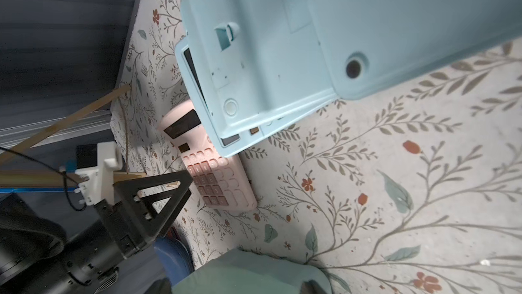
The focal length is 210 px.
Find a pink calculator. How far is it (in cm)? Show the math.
Location: (217, 173)
Opposite edges: (175, 107), (241, 210)
Size in pixels = sqrt((241 - 175)**2 + (210 - 107)**2) = 122 px
Actual size ~ 14.4 cm
Depth = focal length * actual size / size in pixels = 210 * 14.4 / 122 = 24.8 cm
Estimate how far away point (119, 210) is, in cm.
22.5
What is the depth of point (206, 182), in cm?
30.5
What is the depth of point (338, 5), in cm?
10.1
